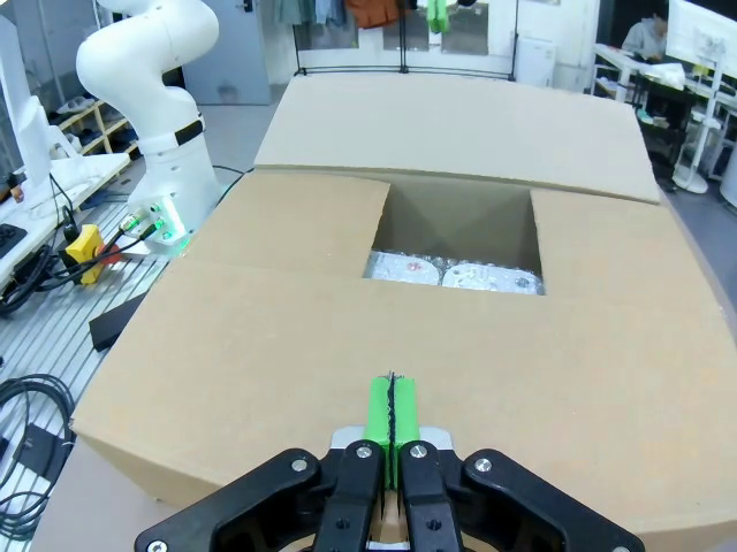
distance camera to point x=366, y=314: 202 mm
distance camera to point x=308, y=83: 361 mm
distance camera to point x=337, y=334: 194 mm
distance camera to point x=61, y=321: 559 mm
